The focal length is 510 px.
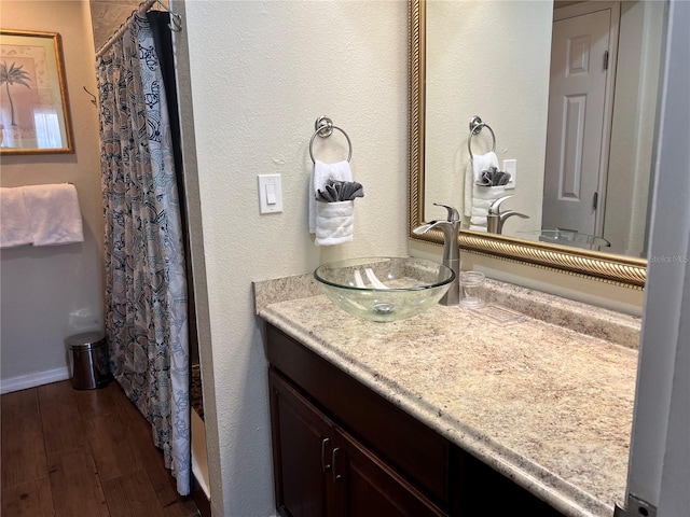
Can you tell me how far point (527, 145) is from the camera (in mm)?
1524

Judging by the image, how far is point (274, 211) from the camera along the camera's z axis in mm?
1559

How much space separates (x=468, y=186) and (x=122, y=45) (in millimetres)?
1421

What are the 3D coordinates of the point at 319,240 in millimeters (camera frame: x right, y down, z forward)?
(-78, -55, 1577)

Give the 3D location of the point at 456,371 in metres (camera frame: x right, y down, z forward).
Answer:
(0.24, 0.24, 1.10)

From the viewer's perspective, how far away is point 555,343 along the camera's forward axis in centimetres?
125

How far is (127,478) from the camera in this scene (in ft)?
6.93

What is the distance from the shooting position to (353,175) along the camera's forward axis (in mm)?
1690

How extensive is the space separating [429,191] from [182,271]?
0.91 m

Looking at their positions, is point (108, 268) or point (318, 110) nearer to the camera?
point (318, 110)

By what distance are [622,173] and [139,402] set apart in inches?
92.1

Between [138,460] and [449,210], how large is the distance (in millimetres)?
1718

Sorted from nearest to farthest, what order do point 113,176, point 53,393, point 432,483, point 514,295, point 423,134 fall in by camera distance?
point 432,483, point 514,295, point 423,134, point 113,176, point 53,393

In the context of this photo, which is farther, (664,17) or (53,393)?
(53,393)

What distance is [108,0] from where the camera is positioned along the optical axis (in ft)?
7.68

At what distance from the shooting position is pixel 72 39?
9.09ft

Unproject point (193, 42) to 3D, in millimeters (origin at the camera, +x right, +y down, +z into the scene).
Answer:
(-400, -570, 1354)

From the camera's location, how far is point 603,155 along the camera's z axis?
1307mm

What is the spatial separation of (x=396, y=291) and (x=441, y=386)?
35cm

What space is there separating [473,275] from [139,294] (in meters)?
1.47

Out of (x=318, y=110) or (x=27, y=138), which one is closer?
(x=318, y=110)

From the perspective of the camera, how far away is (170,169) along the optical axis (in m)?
1.77

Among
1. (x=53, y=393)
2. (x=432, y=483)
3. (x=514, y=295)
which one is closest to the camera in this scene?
(x=432, y=483)
